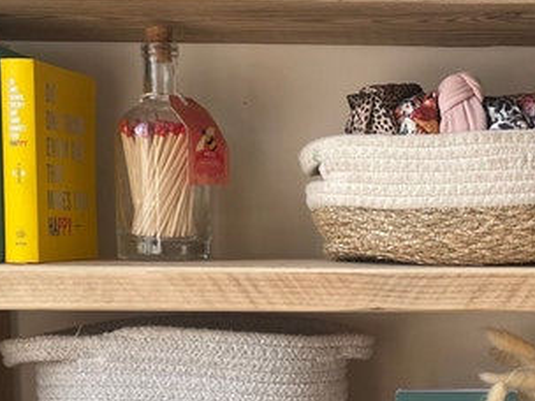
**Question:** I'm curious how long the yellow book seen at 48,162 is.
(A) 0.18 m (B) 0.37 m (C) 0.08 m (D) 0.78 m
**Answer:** (A)

